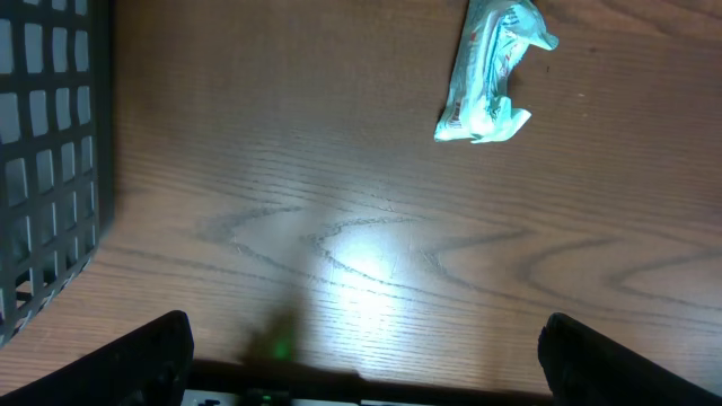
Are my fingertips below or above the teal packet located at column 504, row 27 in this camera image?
In the camera image, the fingertips are below the teal packet located at column 504, row 27.
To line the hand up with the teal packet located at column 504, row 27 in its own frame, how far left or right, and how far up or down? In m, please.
The in-plane displacement from the gripper axis to the teal packet located at column 504, row 27 amounts to 0.095 m right and 0.071 m up.
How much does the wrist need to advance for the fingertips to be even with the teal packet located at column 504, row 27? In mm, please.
Only counting the approach direction, the teal packet located at column 504, row 27 is forward of the fingertip plane by 203 mm.
